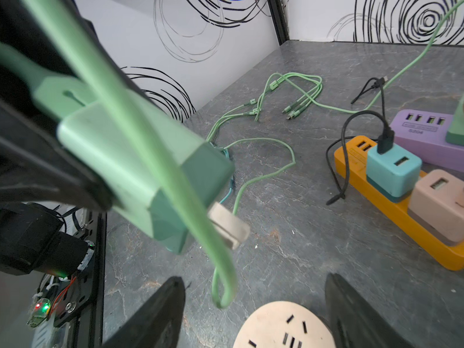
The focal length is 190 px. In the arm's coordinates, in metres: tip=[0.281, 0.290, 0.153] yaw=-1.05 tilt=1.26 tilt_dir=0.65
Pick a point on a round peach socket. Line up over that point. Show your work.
Round peach socket: pixel (283, 326)
Spot straight below the gripper: (252, 283)
Error right in the image ~ -0.018 m (measured parallel to the ground, though from here the point appears right of the landing spot)
Error up in the image ~ -0.001 m
Image right, in the arm's axes = (cos(yaw), sin(yaw)) = (cos(-1.05), sin(-1.05)) = (0.498, -0.867)
Image up, in the arm's axes = (-sin(yaw), cos(yaw)) = (0.867, 0.498)
Move = error right * image right + error up * image up = -0.018 * (0.498, -0.867) + (-0.001) * (0.867, 0.498) = (-0.010, 0.015) m
Goal = tip + move = (0.281, 0.290) + (-0.010, 0.015) = (0.271, 0.305) m
Length of the move = sqrt((-0.010)**2 + 0.015**2) = 0.018 m
Lined up before the move (within 0.02 m)? 0.018 < 0.02, so yes
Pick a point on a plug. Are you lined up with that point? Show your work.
Plug: pixel (133, 172)
Spot straight below the gripper: (252, 283)
Error right in the image ~ -0.004 m
Error up in the image ~ 0.007 m
Image right, in the arm's axes = (cos(yaw), sin(yaw)) = (cos(-1.05), sin(-1.05)) = (0.498, -0.867)
Image up, in the arm's axes = (-sin(yaw), cos(yaw)) = (0.867, 0.498)
Move = error right * image right + error up * image up = -0.004 * (0.498, -0.867) + 0.007 * (0.867, 0.498) = (0.004, 0.007) m
Goal = tip + move = (0.281, 0.290) + (0.004, 0.007) = (0.285, 0.297) m
Length of the move = sqrt(0.004**2 + 0.007**2) = 0.008 m
Lined up (within 0.02 m)? 0.008 < 0.02, so yes
